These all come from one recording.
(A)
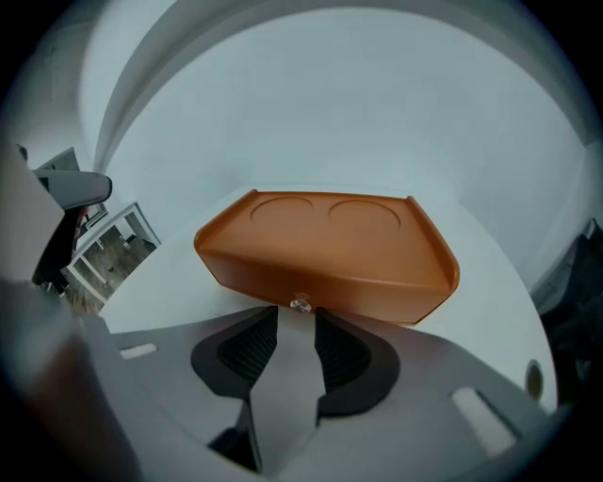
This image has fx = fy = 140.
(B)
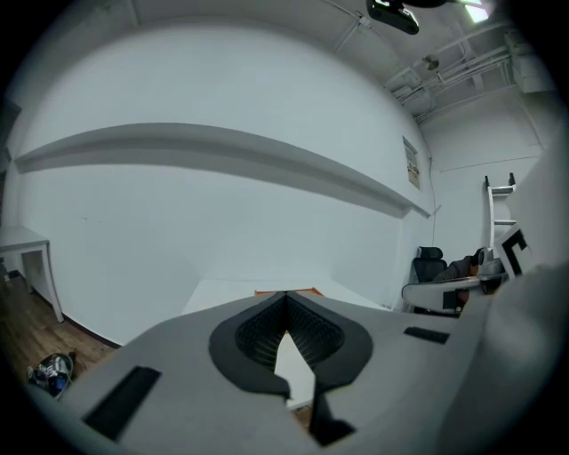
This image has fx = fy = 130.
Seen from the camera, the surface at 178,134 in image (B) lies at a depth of 504 mm.
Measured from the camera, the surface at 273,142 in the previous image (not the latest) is 409 mm away.
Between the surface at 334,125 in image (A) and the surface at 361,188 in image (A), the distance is 204 mm.
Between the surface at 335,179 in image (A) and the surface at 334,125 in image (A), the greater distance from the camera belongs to the surface at 335,179 in image (A).
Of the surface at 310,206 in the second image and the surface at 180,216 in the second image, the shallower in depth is the surface at 180,216 in the second image.
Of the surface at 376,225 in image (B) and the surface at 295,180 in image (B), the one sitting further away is the surface at 376,225 in image (B).
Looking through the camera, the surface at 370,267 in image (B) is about 1056 mm away.
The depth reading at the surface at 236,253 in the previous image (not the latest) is 123 mm.
